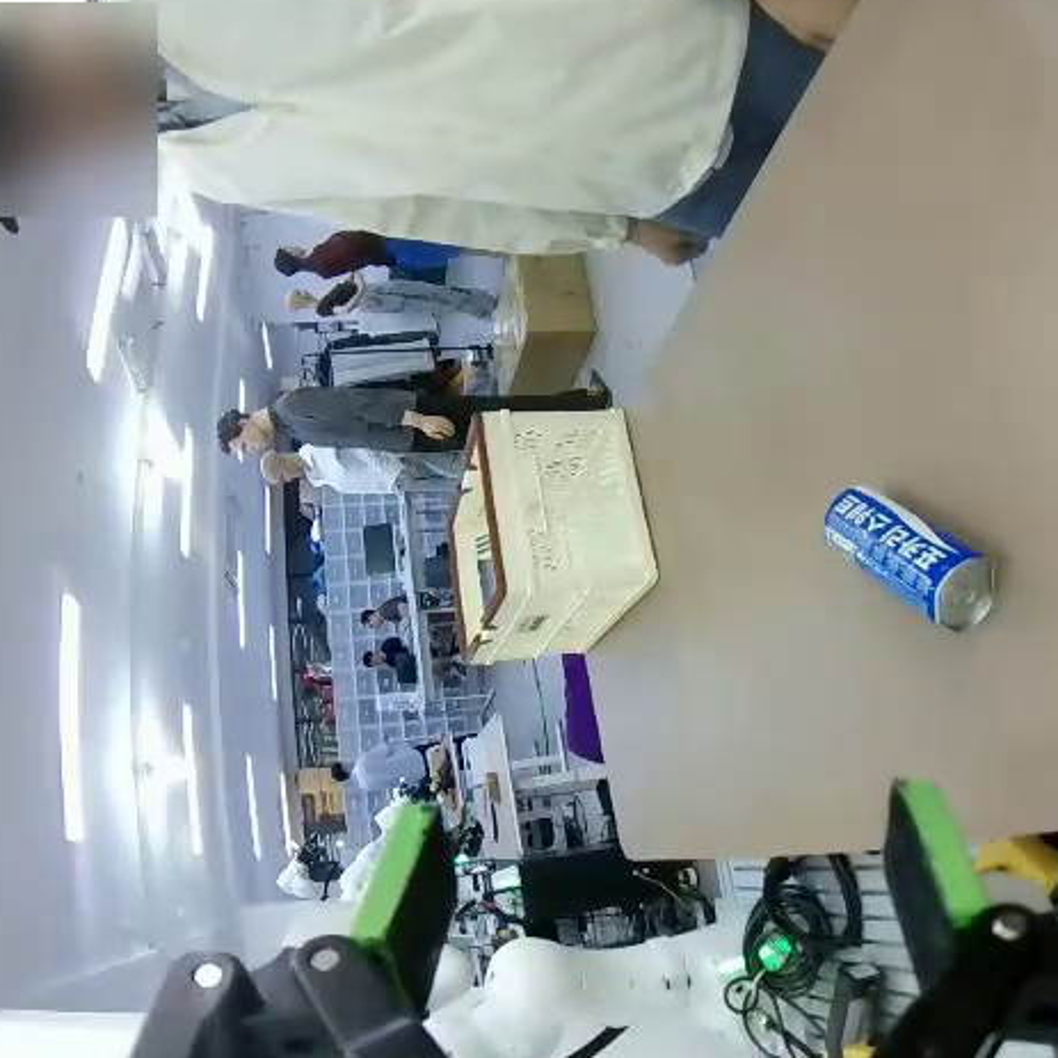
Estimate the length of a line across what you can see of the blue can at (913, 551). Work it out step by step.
True size ~ 3.9 cm
Opposite edges: (890, 588), (929, 529)
Size in the image = sqrt((929 - 890)**2 + (588 - 529)**2) = 71 px
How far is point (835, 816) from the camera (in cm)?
56.3
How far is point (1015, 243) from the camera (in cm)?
37.2
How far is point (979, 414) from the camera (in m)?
0.416
